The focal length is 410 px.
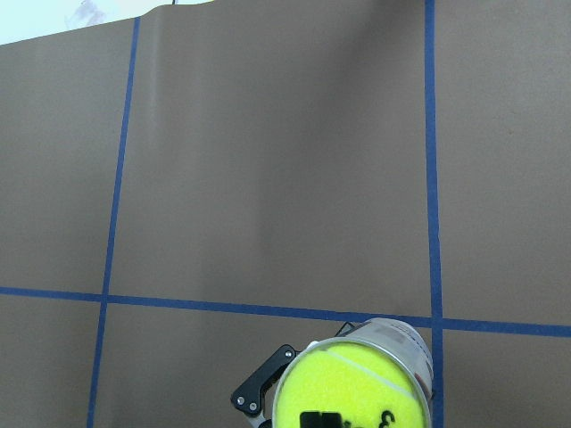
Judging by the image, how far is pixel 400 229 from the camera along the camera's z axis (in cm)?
42.3

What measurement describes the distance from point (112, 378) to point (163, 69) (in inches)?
15.92

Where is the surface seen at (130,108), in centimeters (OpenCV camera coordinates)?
(-21.4, -14.4, 56.7)

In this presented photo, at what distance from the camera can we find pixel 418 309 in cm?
40.4

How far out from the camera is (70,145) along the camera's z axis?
0.59 metres

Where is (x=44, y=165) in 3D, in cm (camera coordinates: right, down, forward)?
(-35.4, -6.9, 60.2)

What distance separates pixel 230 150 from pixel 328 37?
0.18 meters

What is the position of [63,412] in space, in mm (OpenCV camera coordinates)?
(-281, 253, 519)

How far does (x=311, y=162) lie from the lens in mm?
467

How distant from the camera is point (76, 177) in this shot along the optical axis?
0.58m

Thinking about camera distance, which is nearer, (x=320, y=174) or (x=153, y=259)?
(x=320, y=174)

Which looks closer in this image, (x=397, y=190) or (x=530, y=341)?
(x=530, y=341)

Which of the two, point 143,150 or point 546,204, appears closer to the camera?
point 546,204

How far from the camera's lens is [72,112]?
60.1cm

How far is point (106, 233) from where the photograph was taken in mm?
544

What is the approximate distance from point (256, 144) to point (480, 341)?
12.45 inches

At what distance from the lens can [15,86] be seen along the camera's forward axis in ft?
2.13

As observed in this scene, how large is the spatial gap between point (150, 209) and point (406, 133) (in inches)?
12.82

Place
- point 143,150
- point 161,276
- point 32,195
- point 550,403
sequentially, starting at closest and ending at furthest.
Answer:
point 550,403
point 161,276
point 143,150
point 32,195

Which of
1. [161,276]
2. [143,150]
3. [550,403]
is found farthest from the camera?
[143,150]

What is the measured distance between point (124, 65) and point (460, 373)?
56.8 cm

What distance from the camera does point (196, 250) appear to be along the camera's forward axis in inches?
19.55

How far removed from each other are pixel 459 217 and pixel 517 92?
13.8 cm
